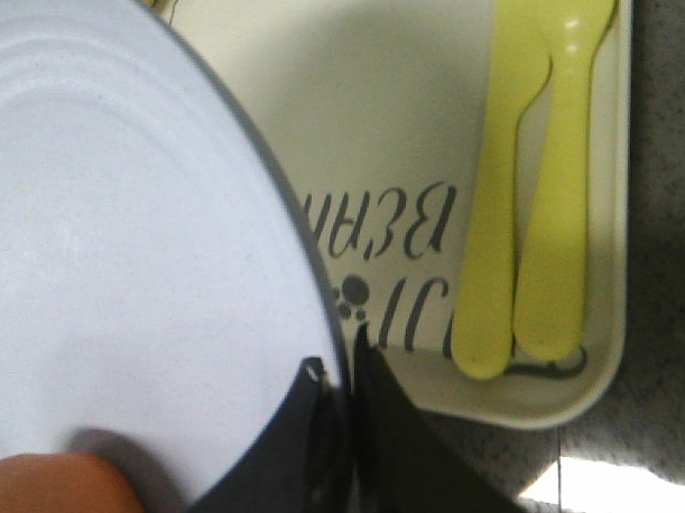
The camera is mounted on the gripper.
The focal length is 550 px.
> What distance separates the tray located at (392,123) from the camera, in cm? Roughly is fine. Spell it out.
Twenty-four centimetres.
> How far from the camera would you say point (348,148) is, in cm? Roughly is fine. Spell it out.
Twenty-five centimetres.
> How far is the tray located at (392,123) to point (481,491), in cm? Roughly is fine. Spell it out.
Nineteen centimetres.
